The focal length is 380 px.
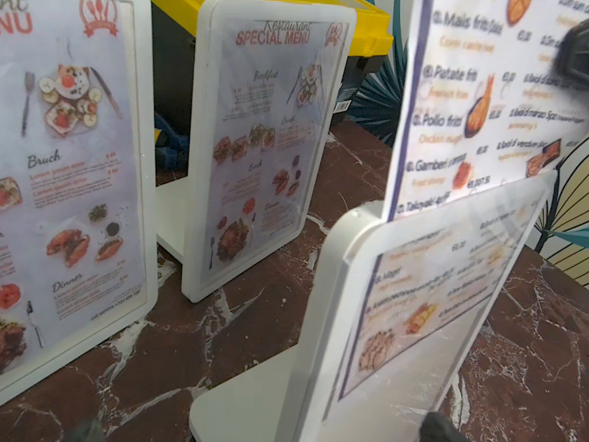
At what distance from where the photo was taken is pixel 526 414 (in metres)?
0.389

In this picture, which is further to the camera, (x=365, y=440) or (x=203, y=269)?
(x=203, y=269)

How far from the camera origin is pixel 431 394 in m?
0.263

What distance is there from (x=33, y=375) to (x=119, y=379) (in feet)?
0.177

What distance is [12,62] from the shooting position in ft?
0.520

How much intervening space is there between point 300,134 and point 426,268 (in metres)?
0.221

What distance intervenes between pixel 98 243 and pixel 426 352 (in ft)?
0.668

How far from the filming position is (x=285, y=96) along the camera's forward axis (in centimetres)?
30.0

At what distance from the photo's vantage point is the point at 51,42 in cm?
16.8

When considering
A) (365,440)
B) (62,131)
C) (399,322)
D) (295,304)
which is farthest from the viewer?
(295,304)

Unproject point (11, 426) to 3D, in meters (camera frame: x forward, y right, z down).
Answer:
(0.217, -0.172, 0.116)

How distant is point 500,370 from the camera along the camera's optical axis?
1.364 feet

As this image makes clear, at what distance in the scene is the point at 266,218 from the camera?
14.34 inches

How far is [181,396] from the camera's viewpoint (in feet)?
0.890

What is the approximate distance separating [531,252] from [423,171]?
607 mm

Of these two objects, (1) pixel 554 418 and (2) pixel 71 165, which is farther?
(1) pixel 554 418

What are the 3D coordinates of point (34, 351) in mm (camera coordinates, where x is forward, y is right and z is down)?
(226, -163, 76)

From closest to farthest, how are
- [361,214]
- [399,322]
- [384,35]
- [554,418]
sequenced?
1. [361,214]
2. [399,322]
3. [554,418]
4. [384,35]

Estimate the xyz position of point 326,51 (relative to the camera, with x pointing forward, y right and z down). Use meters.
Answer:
(0.318, 0.025, -0.132)

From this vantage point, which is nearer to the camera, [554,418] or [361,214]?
[361,214]

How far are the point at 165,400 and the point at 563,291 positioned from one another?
22.22 inches

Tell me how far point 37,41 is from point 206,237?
0.167 metres

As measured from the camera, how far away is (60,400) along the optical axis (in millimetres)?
237
